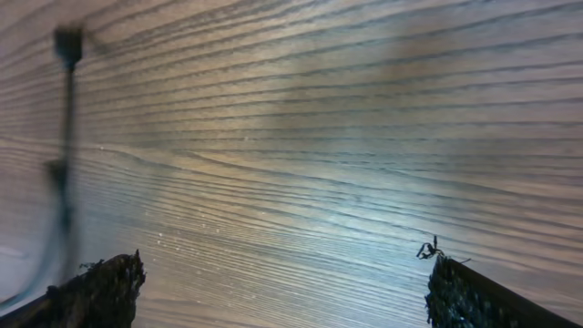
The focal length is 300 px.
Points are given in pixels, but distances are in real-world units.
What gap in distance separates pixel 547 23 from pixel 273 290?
0.23 m

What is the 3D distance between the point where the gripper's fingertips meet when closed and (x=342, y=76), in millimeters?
102

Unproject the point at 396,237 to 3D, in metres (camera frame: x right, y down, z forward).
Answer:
(0.066, 0.046, 0.181)

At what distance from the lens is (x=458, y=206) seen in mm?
160

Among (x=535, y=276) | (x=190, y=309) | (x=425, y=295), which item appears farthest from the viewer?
(x=190, y=309)

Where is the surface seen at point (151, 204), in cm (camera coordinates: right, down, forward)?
(-11.6, 3.5, 24.8)

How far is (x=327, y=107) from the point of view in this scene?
0.532 feet

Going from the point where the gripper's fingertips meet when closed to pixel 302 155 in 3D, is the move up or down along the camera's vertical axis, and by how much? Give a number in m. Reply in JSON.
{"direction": "up", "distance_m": 0.039}

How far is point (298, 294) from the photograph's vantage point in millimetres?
234

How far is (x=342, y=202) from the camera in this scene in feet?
0.60

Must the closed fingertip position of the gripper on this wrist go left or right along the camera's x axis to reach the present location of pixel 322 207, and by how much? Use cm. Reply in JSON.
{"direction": "right", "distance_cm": 2.1}

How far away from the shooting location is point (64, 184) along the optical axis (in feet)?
0.92

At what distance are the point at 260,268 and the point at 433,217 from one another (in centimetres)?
13.6

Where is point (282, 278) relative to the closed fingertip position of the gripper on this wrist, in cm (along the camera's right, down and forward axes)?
(-0.5, 5.6, 13.7)

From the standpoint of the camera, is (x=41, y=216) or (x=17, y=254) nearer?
(x=41, y=216)

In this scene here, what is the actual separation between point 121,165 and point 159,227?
0.203 feet

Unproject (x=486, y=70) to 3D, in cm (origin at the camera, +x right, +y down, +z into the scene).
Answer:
(8.8, -4.1, 13.0)

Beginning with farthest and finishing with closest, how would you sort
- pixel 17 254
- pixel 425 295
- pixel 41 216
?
pixel 17 254 > pixel 41 216 > pixel 425 295

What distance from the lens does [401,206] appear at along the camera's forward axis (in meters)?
0.17

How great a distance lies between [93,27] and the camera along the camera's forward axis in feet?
0.63

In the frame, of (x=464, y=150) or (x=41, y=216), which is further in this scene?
(x=41, y=216)

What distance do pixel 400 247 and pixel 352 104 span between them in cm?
9.5

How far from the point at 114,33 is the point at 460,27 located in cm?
19.9

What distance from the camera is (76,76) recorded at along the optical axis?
0.22 m

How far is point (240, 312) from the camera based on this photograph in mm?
271

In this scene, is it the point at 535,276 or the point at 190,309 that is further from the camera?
the point at 190,309

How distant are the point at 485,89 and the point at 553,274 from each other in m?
0.11
